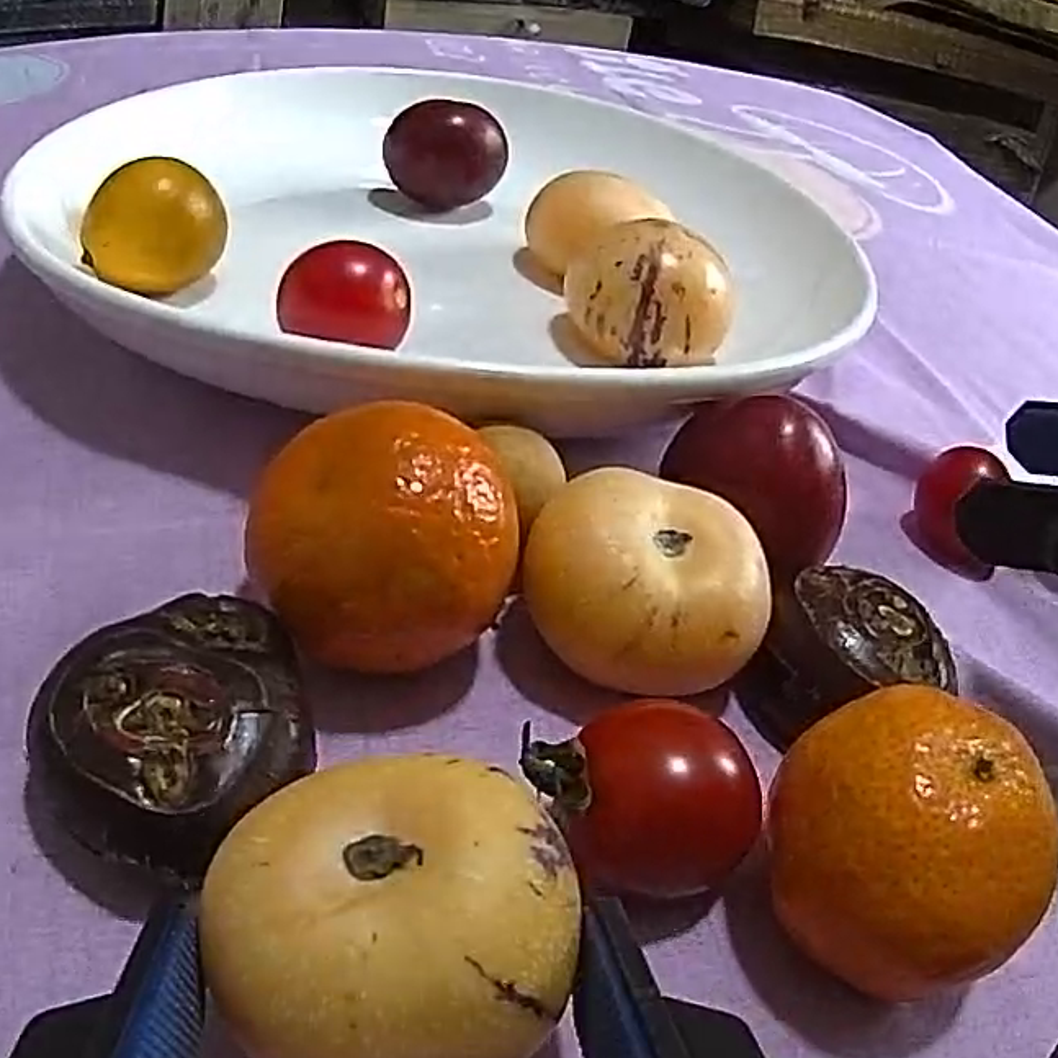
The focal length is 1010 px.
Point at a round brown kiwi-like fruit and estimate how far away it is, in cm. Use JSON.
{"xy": [844, 628], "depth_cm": 16.7}
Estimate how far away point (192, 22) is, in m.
1.122
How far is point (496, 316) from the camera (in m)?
0.263
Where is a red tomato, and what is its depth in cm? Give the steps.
Position in the image: (653, 792)
Edges: (622, 705), (673, 898)
Span in pixels = √((673 - 622)² + (898 - 705)²) = 200 px
Real span ≈ 2.9 cm
Depth = focal length × real span / span in pixels = 1010 × 2.9 / 200 = 14.6 cm
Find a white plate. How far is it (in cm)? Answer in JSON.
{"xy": [290, 149], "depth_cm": 33.3}
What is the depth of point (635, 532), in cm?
16.6
